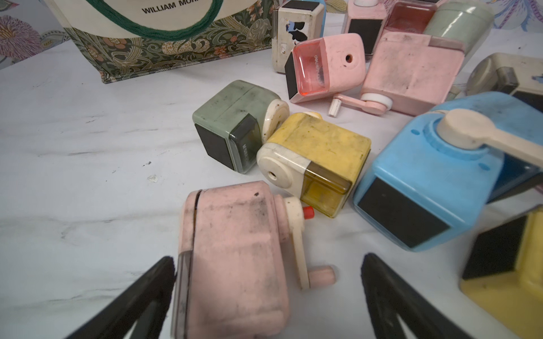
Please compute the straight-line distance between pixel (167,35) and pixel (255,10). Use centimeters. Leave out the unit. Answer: 14.3
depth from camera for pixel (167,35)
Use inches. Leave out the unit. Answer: 11.7
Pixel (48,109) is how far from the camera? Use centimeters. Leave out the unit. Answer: 30.2
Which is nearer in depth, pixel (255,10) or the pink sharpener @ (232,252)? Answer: pink sharpener @ (232,252)
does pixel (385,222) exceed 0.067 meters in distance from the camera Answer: Yes
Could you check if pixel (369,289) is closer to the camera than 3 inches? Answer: No
